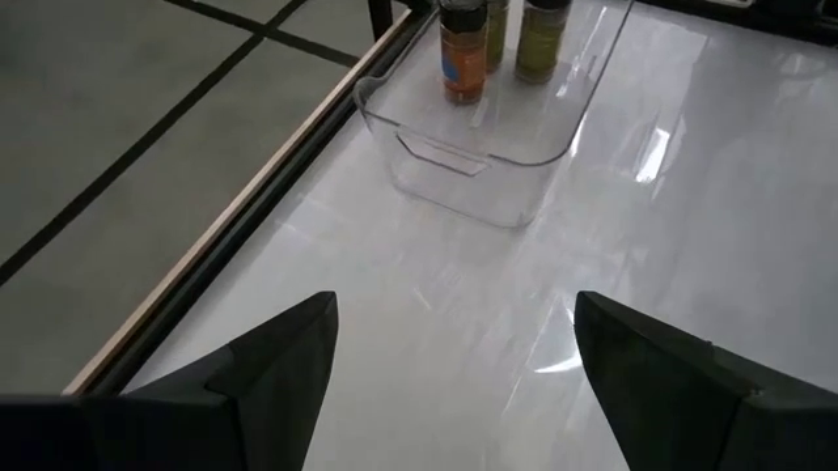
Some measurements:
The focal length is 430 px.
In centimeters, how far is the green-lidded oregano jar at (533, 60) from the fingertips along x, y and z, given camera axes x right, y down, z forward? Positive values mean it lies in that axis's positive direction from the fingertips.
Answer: (10.6, -20.5, 33.1)
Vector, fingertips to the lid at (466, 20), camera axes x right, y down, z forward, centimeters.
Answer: (2.9, -21.2, 26.1)
